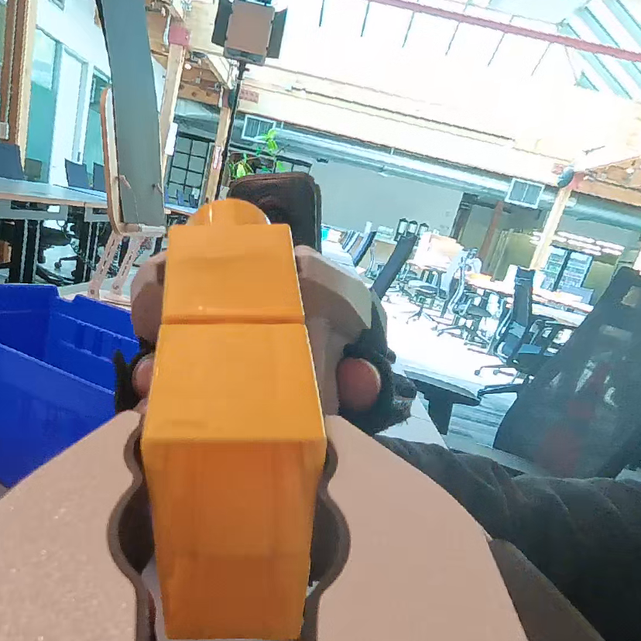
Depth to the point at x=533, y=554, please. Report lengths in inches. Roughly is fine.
14
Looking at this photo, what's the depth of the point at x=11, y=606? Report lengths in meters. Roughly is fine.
0.07
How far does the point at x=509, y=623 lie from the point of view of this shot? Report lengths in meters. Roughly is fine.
0.08
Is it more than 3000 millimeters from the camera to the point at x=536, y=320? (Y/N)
Y
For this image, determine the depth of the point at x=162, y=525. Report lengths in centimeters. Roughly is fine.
11
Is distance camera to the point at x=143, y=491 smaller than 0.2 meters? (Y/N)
Y
